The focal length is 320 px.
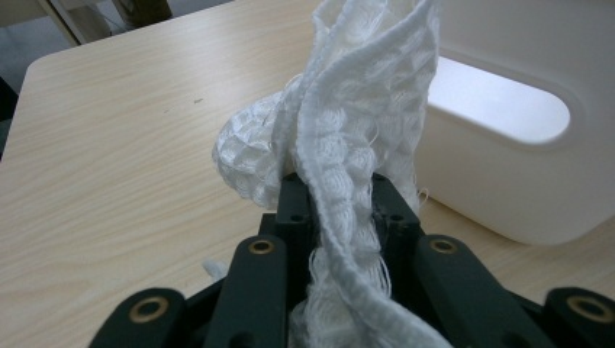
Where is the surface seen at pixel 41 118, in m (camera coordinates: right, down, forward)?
(-0.281, -0.059, 0.329)

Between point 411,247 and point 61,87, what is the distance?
0.437 metres

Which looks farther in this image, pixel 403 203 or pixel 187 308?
pixel 403 203

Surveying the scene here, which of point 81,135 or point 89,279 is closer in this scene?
point 89,279

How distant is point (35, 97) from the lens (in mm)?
353

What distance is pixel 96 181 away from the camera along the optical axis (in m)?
0.264

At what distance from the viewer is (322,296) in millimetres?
74

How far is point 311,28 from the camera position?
1.262ft

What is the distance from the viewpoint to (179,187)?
252 millimetres

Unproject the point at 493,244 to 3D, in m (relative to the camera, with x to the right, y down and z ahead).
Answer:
(0.118, 0.045, 0.199)

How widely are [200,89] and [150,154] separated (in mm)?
93

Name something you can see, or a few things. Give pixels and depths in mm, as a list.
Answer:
- white knitted cloth [348, 131]: 101 mm

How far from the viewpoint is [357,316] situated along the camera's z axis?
0.222 ft

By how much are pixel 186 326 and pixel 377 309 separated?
38 mm

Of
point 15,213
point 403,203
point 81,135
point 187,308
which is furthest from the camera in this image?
point 81,135

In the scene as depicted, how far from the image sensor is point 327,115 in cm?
9.7

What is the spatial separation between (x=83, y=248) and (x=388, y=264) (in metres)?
0.235

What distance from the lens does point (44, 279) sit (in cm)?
21.4
